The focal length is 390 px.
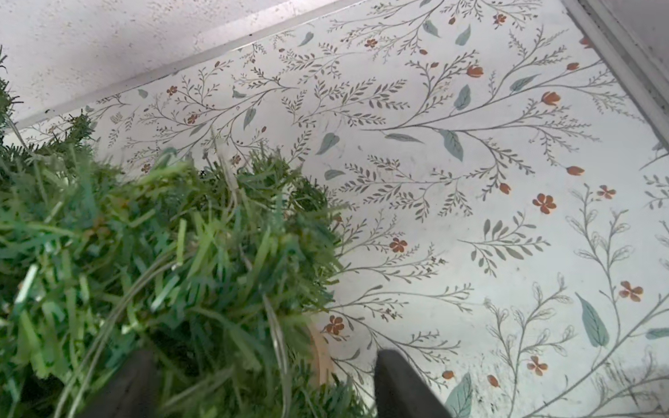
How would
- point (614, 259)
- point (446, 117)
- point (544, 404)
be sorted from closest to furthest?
point (544, 404)
point (614, 259)
point (446, 117)

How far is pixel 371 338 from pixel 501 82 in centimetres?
27.9

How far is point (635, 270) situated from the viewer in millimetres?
350

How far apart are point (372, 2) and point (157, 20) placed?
325 millimetres

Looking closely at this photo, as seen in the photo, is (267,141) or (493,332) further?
(267,141)

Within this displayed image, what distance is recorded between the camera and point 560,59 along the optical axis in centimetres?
42.6

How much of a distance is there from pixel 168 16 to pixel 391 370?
23.58 inches

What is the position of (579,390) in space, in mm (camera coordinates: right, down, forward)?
(168, 116, 330)

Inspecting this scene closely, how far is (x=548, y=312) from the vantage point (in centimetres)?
35.0

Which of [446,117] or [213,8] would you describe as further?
[213,8]

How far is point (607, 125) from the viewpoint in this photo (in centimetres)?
39.3

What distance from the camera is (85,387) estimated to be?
10.8 centimetres

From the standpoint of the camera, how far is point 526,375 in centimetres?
33.8

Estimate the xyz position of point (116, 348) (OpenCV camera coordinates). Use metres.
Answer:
(-0.068, 0.040, 0.115)

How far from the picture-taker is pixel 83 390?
0.107 m

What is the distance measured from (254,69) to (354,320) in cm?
34.0

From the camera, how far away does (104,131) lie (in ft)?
1.782

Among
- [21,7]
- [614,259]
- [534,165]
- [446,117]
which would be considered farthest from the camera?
[21,7]

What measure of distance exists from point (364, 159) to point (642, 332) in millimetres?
247

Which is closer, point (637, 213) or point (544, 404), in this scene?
point (544, 404)

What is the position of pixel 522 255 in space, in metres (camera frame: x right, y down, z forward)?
(0.153, 0.033, 0.368)

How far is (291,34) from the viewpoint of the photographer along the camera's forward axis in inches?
20.86

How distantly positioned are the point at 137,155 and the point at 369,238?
0.347m
